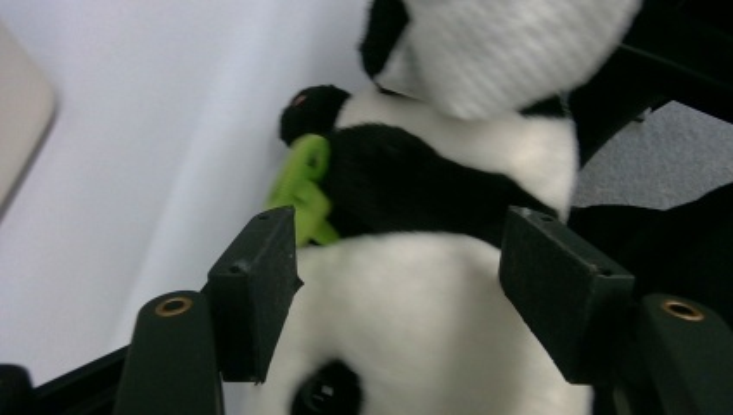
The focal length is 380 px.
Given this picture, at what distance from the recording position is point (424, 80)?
0.122 meters

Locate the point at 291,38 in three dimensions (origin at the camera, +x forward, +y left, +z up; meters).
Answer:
(0.302, 0.061, 0.136)

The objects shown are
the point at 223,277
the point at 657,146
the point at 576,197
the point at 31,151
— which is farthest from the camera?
the point at 657,146

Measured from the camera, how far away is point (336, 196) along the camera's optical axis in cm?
13.0

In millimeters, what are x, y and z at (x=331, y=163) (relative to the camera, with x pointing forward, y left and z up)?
(131, 12, 15)

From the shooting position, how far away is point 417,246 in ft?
0.409

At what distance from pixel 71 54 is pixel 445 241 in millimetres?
302

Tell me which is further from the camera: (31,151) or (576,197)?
(576,197)

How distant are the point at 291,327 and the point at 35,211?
203mm

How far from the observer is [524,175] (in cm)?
13.0

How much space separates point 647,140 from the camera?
1.208 metres

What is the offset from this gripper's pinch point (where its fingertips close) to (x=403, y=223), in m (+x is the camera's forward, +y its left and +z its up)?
(0.014, -0.003, 0.002)

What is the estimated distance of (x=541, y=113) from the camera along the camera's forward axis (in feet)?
0.437

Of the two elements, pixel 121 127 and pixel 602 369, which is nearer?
pixel 602 369

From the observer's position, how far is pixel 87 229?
22.3 centimetres

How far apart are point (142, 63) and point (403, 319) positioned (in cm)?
27.4

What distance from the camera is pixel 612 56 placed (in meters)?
0.315

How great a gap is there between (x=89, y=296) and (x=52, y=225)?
0.051m

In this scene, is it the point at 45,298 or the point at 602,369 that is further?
the point at 45,298

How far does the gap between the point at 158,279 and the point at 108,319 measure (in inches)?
1.25

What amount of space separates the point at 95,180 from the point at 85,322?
8.7 cm

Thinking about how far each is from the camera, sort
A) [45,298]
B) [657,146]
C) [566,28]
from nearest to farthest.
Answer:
[566,28] < [45,298] < [657,146]

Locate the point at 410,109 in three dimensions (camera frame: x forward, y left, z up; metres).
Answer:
(0.137, -0.016, 0.036)

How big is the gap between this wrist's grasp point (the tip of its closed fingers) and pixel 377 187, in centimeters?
2.1

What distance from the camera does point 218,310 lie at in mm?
69

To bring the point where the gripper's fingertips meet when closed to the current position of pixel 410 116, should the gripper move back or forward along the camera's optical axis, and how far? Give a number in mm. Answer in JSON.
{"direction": "forward", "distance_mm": 23}

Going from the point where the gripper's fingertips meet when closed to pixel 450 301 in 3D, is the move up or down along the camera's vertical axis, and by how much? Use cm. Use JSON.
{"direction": "down", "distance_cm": 2.2}
